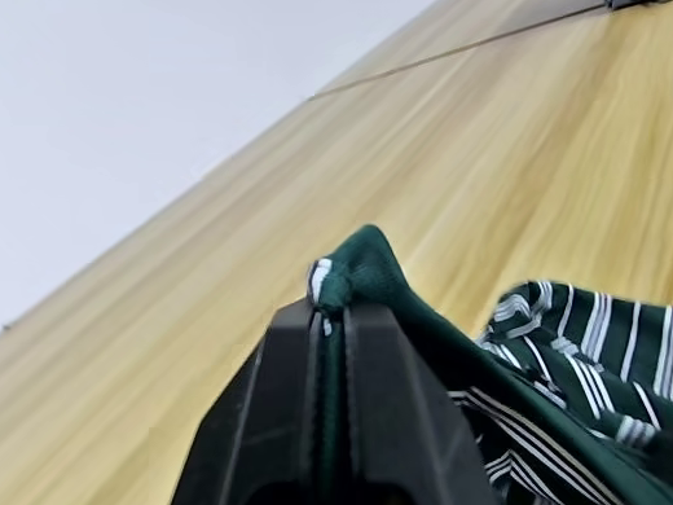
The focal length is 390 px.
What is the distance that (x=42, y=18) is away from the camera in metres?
0.61

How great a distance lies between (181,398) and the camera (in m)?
0.34

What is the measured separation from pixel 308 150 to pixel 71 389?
516mm

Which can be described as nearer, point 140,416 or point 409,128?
point 140,416

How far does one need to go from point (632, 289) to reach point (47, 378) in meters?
0.59

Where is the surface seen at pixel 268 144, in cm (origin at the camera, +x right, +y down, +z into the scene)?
(-15.3, -24.2, 88.1)

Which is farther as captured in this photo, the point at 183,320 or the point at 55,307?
the point at 55,307

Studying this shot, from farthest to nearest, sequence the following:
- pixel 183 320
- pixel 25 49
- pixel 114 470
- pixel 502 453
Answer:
1. pixel 25 49
2. pixel 183 320
3. pixel 114 470
4. pixel 502 453

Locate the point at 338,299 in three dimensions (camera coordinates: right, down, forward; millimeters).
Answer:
(0, 11, 86)

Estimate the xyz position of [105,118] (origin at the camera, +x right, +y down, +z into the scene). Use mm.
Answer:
(-420, -243, 705)

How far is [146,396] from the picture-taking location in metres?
0.36

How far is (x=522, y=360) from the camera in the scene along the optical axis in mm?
222

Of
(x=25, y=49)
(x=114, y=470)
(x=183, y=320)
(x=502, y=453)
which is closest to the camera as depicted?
(x=502, y=453)

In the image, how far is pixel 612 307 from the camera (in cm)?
23.9

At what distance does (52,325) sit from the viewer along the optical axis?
1.863 feet

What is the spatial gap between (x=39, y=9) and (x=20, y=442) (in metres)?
0.64

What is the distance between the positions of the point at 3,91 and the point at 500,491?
80.8 centimetres

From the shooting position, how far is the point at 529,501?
0.16m

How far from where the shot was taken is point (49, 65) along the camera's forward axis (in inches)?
24.94

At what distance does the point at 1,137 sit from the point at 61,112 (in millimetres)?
99

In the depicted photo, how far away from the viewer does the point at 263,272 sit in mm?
459

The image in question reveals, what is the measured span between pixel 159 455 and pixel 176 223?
1.614 ft

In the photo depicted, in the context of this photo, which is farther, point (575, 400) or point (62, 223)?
point (62, 223)
